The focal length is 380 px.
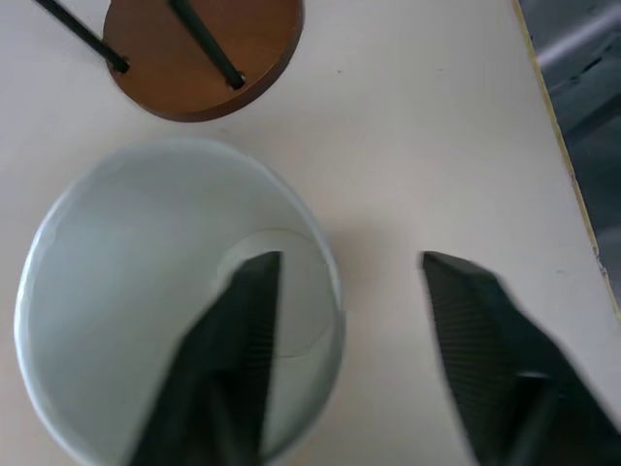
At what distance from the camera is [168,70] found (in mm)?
203

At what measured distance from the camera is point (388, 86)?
18.0cm

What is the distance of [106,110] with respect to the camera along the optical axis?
21.2cm

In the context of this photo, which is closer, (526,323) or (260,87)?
(526,323)

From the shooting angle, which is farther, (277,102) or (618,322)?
(277,102)

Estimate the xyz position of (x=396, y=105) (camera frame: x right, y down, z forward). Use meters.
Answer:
(0.040, -0.060, 0.178)

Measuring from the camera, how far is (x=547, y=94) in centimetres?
16.7

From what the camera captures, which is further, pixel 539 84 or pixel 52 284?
pixel 539 84

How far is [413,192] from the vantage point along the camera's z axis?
16.8 centimetres

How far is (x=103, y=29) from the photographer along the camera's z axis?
0.720 feet

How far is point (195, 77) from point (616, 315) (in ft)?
0.716

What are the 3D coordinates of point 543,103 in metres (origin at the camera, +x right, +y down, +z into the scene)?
(0.102, -0.058, 0.166)

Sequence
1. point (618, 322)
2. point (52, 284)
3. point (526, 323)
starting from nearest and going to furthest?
1. point (526, 323)
2. point (52, 284)
3. point (618, 322)

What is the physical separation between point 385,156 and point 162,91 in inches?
4.81

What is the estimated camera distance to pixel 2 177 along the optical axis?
0.727 ft

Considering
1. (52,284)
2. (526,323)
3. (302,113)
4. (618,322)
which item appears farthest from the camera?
(302,113)

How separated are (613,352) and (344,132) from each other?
0.465 ft

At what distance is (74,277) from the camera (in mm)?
107

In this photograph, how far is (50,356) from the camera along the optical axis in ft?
0.321

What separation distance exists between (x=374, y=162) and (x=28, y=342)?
141 millimetres

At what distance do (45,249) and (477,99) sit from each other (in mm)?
175

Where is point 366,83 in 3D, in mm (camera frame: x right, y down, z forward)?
(27, -72, 183)

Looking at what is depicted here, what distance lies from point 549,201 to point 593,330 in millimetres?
54
